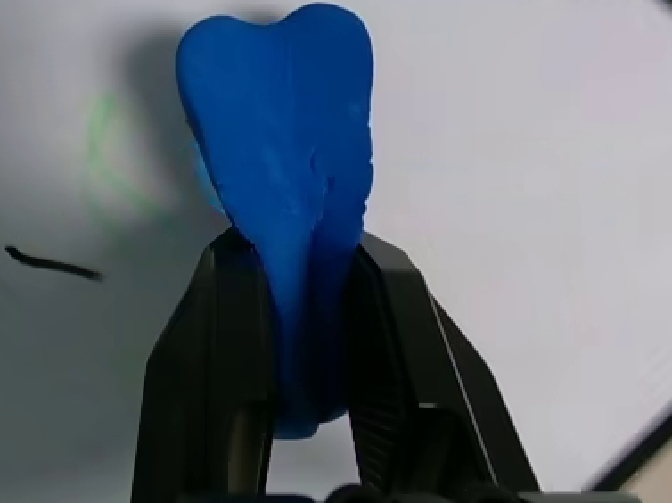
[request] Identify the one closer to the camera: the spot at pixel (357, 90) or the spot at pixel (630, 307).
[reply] spot at pixel (357, 90)
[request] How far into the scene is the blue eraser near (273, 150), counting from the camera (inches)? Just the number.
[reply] 4.5
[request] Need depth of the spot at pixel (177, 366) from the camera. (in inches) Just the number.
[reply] 3.5
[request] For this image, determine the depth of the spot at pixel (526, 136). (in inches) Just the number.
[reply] 6.6
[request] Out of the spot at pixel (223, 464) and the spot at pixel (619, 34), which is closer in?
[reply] spot at pixel (223, 464)
